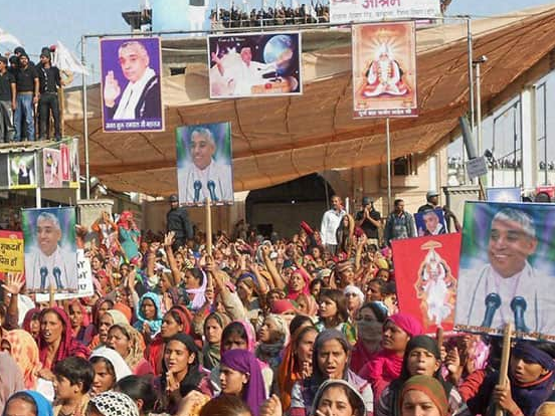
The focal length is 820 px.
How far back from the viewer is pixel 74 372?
419 centimetres

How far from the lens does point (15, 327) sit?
6637 mm

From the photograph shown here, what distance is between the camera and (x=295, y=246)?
12.3m

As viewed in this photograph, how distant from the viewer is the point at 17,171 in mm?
14227

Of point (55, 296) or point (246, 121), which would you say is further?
point (246, 121)

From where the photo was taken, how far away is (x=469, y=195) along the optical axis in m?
13.7

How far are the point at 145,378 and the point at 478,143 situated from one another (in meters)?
12.1

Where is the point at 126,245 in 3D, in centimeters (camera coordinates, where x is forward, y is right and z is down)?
(1238, -232, 58)

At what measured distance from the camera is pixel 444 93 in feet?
60.0

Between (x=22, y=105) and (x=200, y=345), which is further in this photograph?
(x=22, y=105)

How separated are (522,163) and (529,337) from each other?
1511 cm

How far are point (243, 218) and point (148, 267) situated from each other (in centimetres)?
1830

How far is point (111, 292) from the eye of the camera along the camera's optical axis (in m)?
8.16

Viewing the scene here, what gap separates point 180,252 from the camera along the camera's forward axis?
11383 mm

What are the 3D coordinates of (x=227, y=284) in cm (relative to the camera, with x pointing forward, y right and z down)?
(731, -45, 69)

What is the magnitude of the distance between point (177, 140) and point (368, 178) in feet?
61.8

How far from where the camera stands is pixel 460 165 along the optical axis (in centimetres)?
3503

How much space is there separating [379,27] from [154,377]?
10.6 metres

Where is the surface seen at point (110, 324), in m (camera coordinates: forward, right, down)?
(5.73, -1.19, 0.83)

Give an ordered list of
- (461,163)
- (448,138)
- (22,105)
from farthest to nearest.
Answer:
(461,163) → (448,138) → (22,105)

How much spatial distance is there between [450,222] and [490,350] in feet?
22.2

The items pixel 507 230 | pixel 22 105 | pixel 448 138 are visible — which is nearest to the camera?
pixel 507 230

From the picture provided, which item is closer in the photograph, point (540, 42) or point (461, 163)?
point (540, 42)
